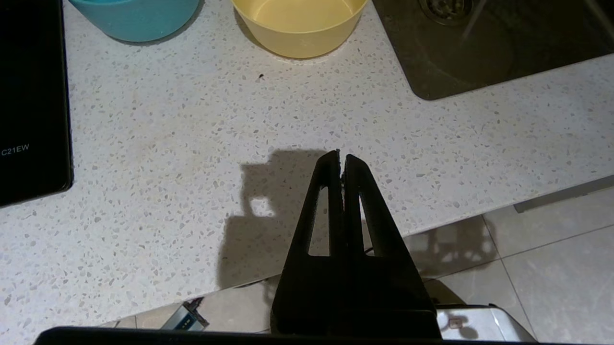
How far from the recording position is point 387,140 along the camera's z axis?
0.262 meters

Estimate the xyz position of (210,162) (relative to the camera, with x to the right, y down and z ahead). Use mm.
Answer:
(-79, -11, 253)

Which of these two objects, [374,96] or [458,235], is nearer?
[374,96]

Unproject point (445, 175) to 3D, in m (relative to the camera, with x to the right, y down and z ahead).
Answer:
(0.110, -0.001, 0.246)

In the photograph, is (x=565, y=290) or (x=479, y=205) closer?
(x=479, y=205)

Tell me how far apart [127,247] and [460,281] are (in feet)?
3.142

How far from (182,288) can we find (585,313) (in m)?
1.116

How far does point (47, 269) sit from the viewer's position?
0.744 feet

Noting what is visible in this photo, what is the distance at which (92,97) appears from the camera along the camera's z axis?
10.76 inches

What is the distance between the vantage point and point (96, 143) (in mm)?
258

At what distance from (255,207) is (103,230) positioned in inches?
4.59

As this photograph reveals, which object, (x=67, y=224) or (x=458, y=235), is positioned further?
(x=458, y=235)

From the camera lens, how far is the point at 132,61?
11.28 inches

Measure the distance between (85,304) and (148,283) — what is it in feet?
0.147

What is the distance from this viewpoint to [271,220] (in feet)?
0.782

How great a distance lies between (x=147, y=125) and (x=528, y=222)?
1.118 m

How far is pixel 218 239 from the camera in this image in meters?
0.233

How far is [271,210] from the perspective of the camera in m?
0.241

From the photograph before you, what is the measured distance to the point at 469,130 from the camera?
265 mm

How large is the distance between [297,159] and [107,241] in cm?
15.8

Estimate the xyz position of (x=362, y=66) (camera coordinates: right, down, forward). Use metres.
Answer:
(0.050, -0.101, 0.284)
